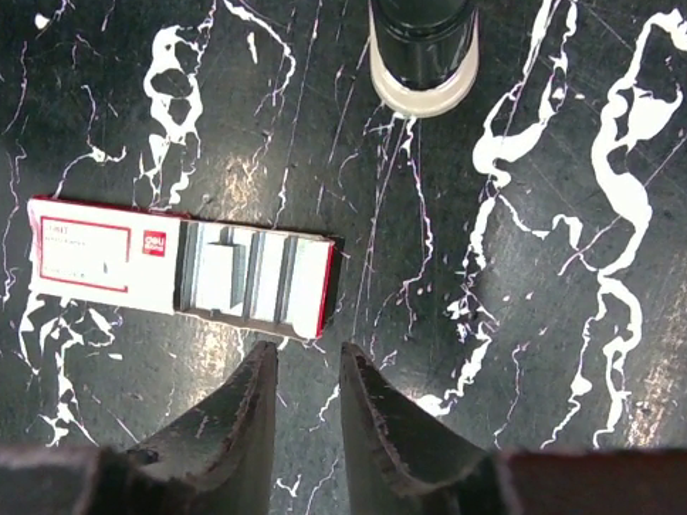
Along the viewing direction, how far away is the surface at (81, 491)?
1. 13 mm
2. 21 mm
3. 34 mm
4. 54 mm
3. 34 mm
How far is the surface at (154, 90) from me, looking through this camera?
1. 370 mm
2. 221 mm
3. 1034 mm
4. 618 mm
2. 221 mm
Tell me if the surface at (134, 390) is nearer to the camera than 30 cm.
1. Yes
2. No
1. Yes
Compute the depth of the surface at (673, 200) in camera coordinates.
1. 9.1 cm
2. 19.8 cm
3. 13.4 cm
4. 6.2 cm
2. 19.8 cm
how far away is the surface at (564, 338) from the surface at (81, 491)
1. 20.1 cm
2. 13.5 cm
1. 20.1 cm
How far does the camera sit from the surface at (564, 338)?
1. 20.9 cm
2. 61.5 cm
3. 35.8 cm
1. 20.9 cm
